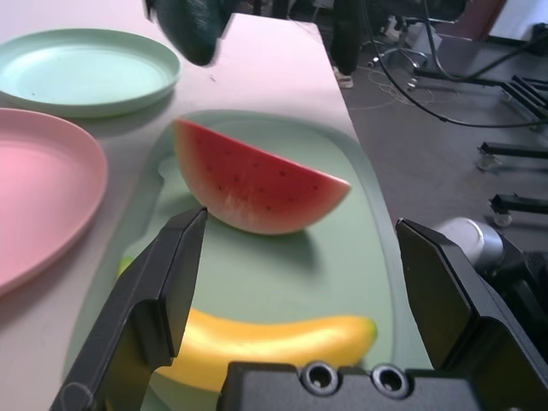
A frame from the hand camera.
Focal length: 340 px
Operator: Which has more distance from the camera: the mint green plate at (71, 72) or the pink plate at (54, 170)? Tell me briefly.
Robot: The farther one is the mint green plate.
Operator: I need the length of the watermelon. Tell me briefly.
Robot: I'd say 11.3 cm.
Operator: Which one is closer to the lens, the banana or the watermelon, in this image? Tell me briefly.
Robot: That's the banana.
